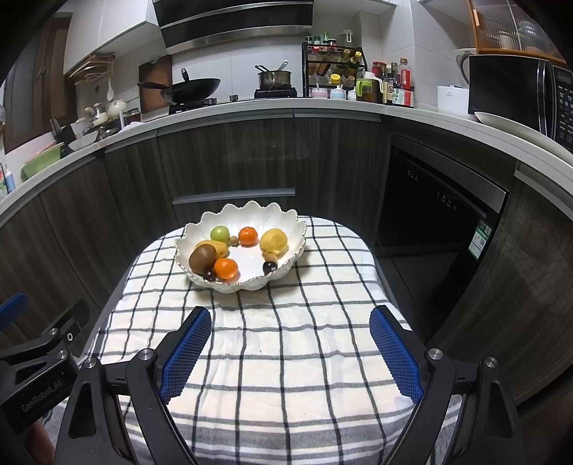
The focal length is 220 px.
Prompt: Is pixel (x=271, y=337) set back farther from the camera than the lemon at (x=273, y=242)?
Response: No.

Prompt: Is pixel (x=419, y=92) set back farther from the camera than the green fruit at (x=219, y=233)?
Response: Yes.

Prompt: Is pixel (x=267, y=429) set back farther from the camera than the kiwi at (x=202, y=258)?
Response: No.

Prompt: Is the checked cloth at (x=287, y=358) set back farther from the camera than the white scalloped bowl at (x=290, y=222)?
Response: No.

Prompt: Is pixel (x=327, y=90) set back farther from the camera than pixel (x=301, y=118)?
Response: Yes.

Prompt: Is pixel (x=201, y=75) set back farther from the camera than pixel (x=184, y=160)?
Response: Yes.

